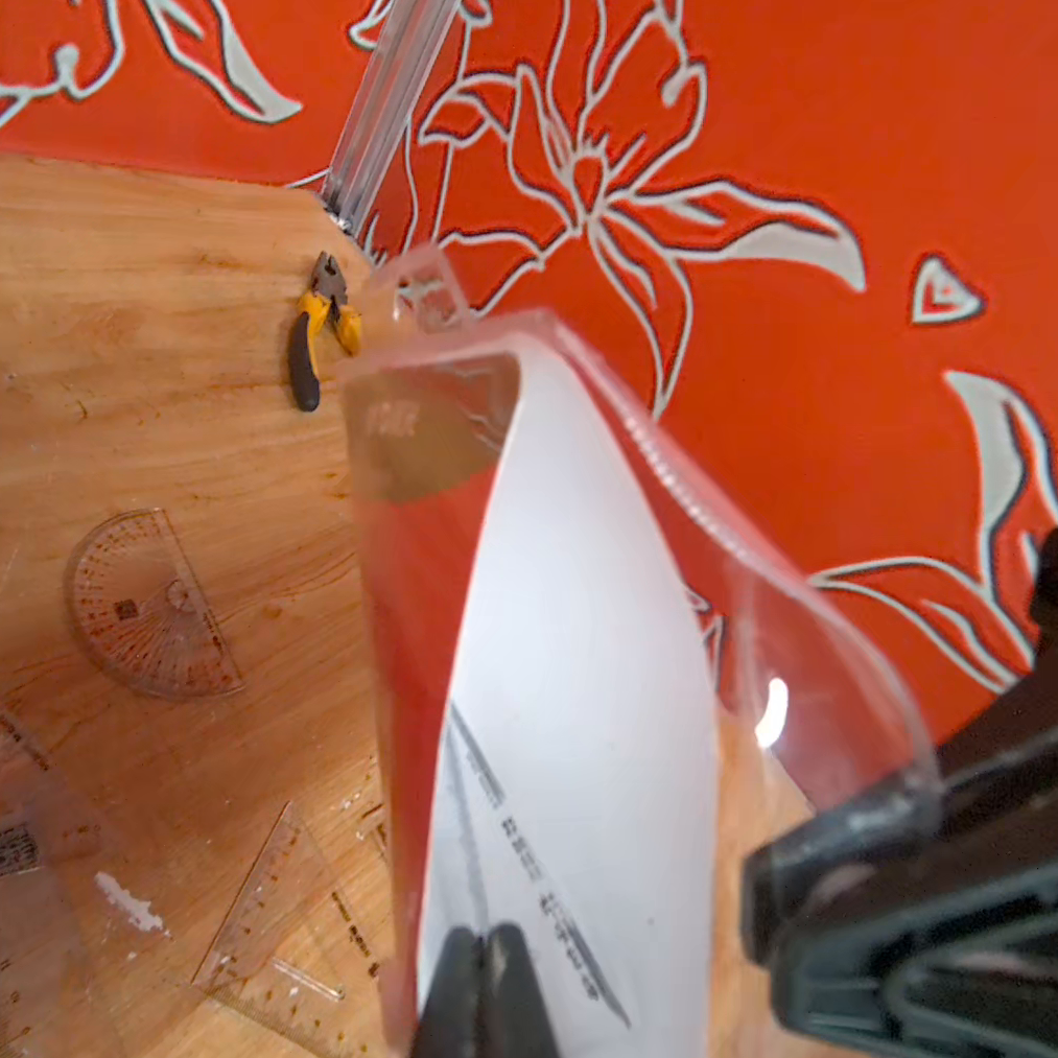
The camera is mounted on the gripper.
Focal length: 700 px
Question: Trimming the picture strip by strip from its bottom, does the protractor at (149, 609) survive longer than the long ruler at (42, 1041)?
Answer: yes

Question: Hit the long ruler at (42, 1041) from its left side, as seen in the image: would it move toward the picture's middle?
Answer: yes

